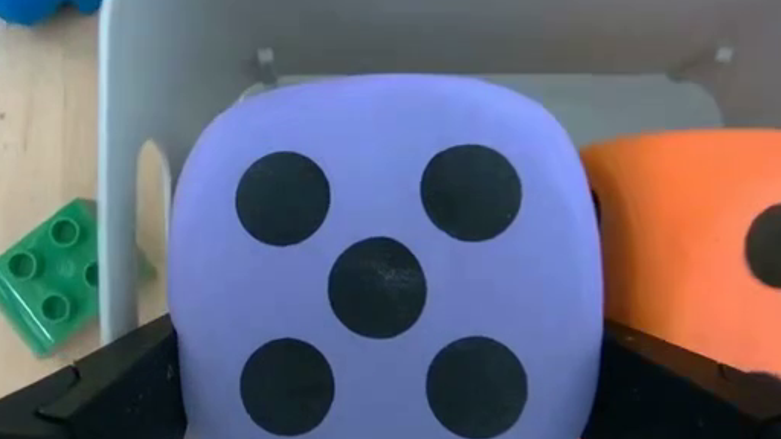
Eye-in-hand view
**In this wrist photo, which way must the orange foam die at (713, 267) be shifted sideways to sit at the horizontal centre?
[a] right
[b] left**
b

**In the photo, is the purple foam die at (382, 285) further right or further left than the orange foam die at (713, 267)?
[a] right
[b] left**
b

